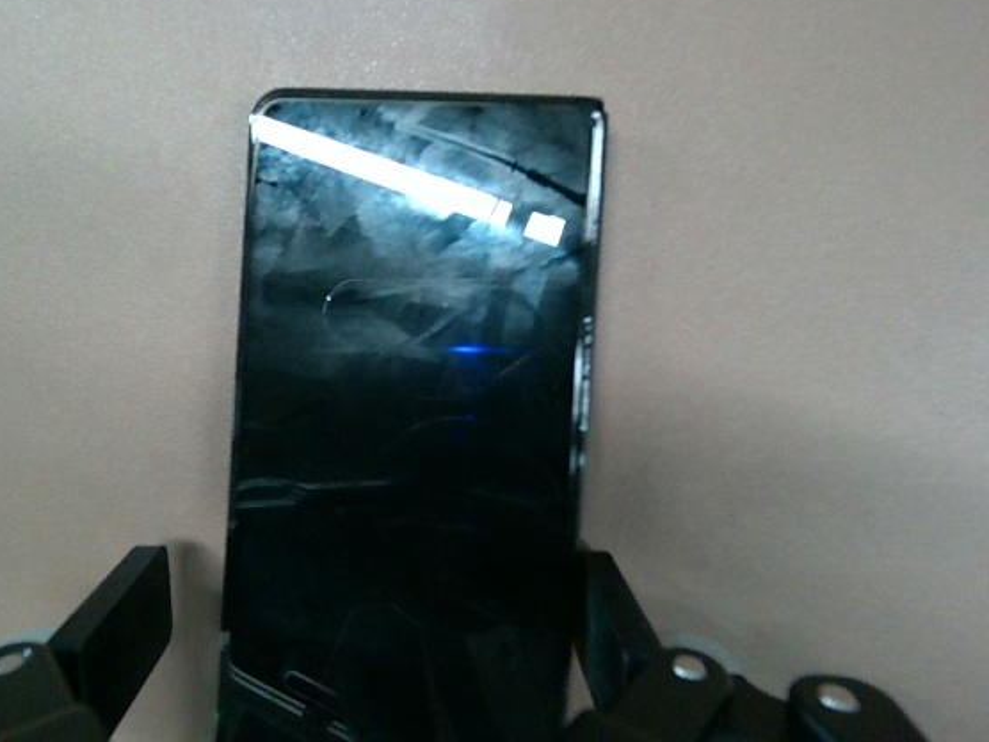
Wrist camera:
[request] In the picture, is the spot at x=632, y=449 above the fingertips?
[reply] yes
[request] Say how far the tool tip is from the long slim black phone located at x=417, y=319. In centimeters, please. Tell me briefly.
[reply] approx 6.5 cm
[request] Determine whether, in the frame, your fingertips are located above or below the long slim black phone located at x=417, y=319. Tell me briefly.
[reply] The fingertips appear below the long slim black phone located at x=417, y=319 in the frame.
